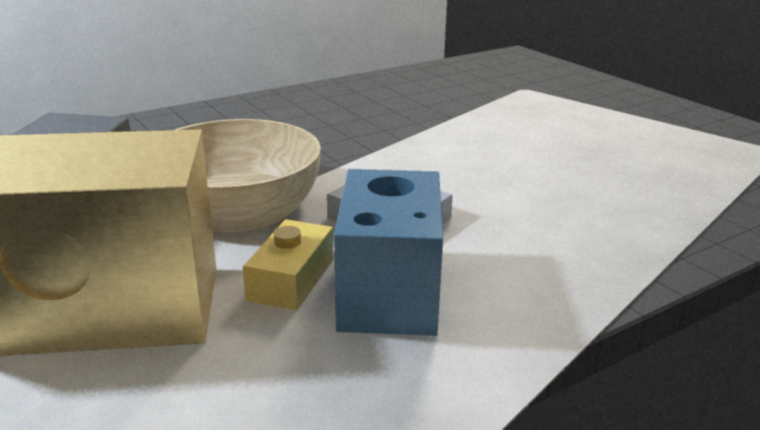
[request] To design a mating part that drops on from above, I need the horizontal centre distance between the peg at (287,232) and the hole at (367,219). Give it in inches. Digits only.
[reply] 2.6
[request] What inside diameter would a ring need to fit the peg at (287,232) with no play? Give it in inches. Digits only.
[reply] 0.7
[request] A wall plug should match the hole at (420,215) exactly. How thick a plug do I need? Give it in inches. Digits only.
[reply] 0.3
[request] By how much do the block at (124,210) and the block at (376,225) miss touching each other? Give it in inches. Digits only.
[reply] 2.9
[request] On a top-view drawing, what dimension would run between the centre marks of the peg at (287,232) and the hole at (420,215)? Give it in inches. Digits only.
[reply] 3.5
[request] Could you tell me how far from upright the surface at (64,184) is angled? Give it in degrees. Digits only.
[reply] 90
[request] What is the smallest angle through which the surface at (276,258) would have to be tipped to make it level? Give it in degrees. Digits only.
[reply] 0
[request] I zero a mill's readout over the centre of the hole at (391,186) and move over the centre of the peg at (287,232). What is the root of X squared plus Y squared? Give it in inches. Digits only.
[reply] 2.5
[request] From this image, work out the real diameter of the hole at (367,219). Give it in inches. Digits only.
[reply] 0.6
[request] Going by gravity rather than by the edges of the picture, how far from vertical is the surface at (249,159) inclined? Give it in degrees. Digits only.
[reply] 33
